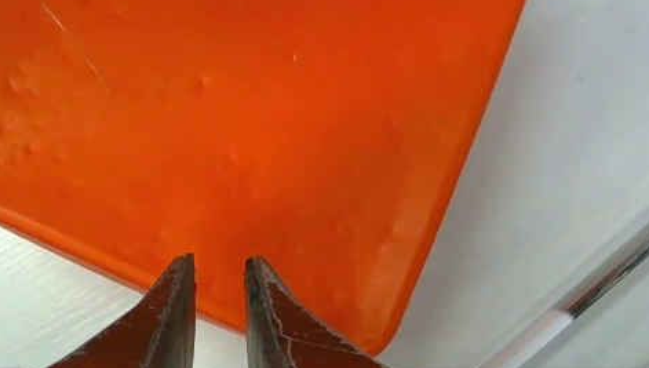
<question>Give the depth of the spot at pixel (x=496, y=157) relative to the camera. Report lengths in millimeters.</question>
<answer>The depth is 277 millimetres.</answer>
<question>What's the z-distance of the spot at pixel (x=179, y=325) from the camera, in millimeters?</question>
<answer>Close to 102 millimetres.</answer>
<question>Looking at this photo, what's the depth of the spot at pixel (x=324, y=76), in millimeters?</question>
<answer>Its depth is about 214 millimetres.</answer>
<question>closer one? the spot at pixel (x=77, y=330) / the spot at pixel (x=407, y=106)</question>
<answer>The spot at pixel (x=407, y=106).</answer>
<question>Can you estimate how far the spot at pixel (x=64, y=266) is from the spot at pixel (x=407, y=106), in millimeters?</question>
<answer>It's about 163 millimetres.</answer>
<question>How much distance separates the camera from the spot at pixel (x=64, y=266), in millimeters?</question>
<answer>Approximately 253 millimetres.</answer>
